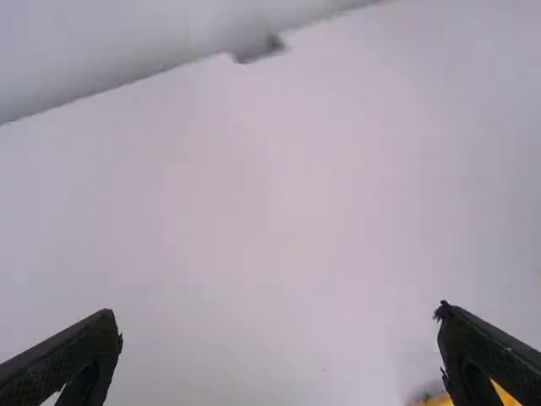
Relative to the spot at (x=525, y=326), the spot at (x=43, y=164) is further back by 69 mm.
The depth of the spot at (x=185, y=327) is 248 mm.
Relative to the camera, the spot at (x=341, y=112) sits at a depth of 350 mm.
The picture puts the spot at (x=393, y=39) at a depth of 407 mm.
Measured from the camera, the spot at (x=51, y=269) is 268 mm away.
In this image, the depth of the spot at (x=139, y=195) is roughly 301 mm.
